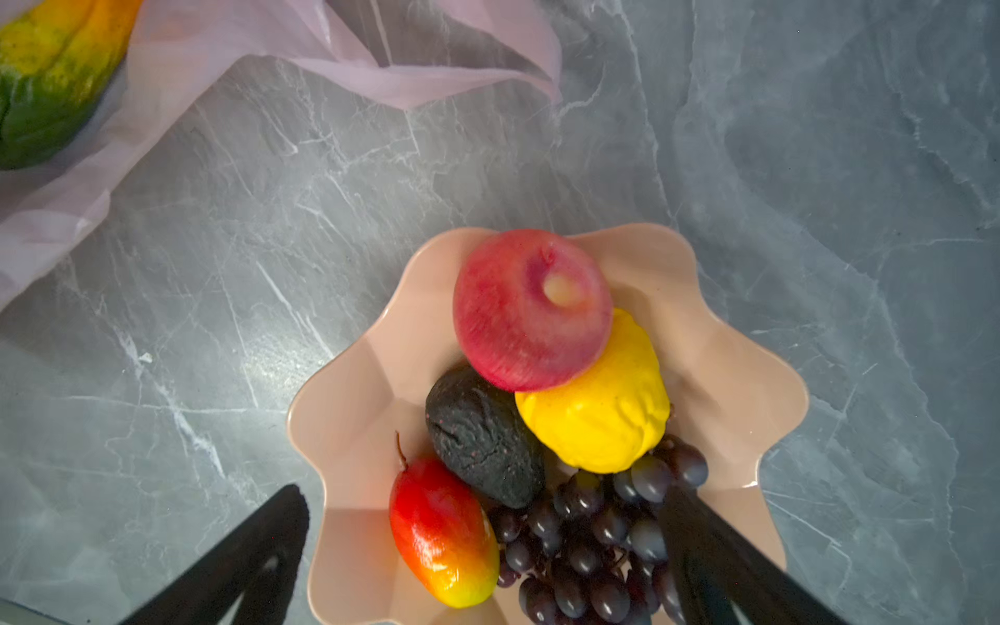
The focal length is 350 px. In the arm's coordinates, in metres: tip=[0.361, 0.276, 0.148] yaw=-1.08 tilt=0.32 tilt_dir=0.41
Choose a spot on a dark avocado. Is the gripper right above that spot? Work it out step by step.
Dark avocado: at (482, 438)
Going straight down, the gripper lands at: (479, 382)
Error right in the image ≈ 0.001 m
Error up in the image ≈ -0.024 m
Image right, in the arm's axes = (cos(yaw), sin(yaw)) = (cos(-1.08), sin(-1.08)) = (0.471, -0.882)
Image up, in the arm's axes = (-sin(yaw), cos(yaw)) = (0.882, 0.471)
Move = error right * image right + error up * image up = 0.001 * (0.471, -0.882) + (-0.024) * (0.882, 0.471) = (-0.021, -0.012) m
Target = tip + move = (0.361, 0.276) + (-0.021, -0.012) = (0.340, 0.264) m
Distance to move = sqrt((-0.021)^2 + (-0.012)^2) = 0.024 m
Lined up (within 0.02 m)? 0.024 >= 0.02, so no
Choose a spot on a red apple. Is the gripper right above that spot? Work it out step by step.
Red apple: at (533, 314)
Going straight down, the gripper lands at: (479, 382)
Error right in the image ≈ 0.017 m
Error up in the image ≈ 0.043 m
Image right, in the arm's axes = (cos(yaw), sin(yaw)) = (cos(-1.08), sin(-1.08)) = (0.471, -0.882)
Image up, in the arm's axes = (-sin(yaw), cos(yaw)) = (0.882, 0.471)
Move = error right * image right + error up * image up = 0.017 * (0.471, -0.882) + 0.043 * (0.882, 0.471) = (0.046, 0.005) m
Target = tip + move = (0.361, 0.276) + (0.046, 0.005) = (0.407, 0.281) m
Distance to move = sqrt(0.046^2 + 0.005^2) = 0.046 m
Lined up (within 0.02 m)? 0.046 >= 0.02, so no
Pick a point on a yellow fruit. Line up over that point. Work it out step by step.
Yellow fruit: at (595, 400)
Going straight down, the gripper lands at: (479, 382)
Error right in the image ≈ 0.047 m
Error up in the image ≈ 0.005 m, ignoring height (the point only appears below the landing spot because of the viewpoint)
Image right, in the arm's axes = (cos(yaw), sin(yaw)) = (cos(-1.08), sin(-1.08)) = (0.471, -0.882)
Image up, in the arm's axes = (-sin(yaw), cos(yaw)) = (0.882, 0.471)
Move = error right * image right + error up * image up = 0.047 * (0.471, -0.882) + 0.005 * (0.882, 0.471) = (0.027, -0.039) m
Target = tip + move = (0.361, 0.276) + (0.027, -0.039) = (0.388, 0.237) m
Distance to move = sqrt(0.027^2 + (-0.039)^2) = 0.047 m
Lined up to begin with (within 0.02 m)? 0.047 >= 0.02, so no
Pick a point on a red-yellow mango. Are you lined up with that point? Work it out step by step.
Red-yellow mango: at (440, 533)
Going straight down, the gripper lands at: (479, 382)
Error right in the image ≈ -0.020 m
Error up in the image ≈ -0.065 m
Image right, in the arm's axes = (cos(yaw), sin(yaw)) = (cos(-1.08), sin(-1.08)) = (0.471, -0.882)
Image up, in the arm's axes = (-sin(yaw), cos(yaw)) = (0.882, 0.471)
Move = error right * image right + error up * image up = -0.020 * (0.471, -0.882) + (-0.065) * (0.882, 0.471) = (-0.067, -0.013) m
Target = tip + move = (0.361, 0.276) + (-0.067, -0.013) = (0.294, 0.263) m
Distance to move = sqrt((-0.067)^2 + (-0.013)^2) = 0.068 m
Lined up (within 0.02 m)? 0.068 >= 0.02, so no
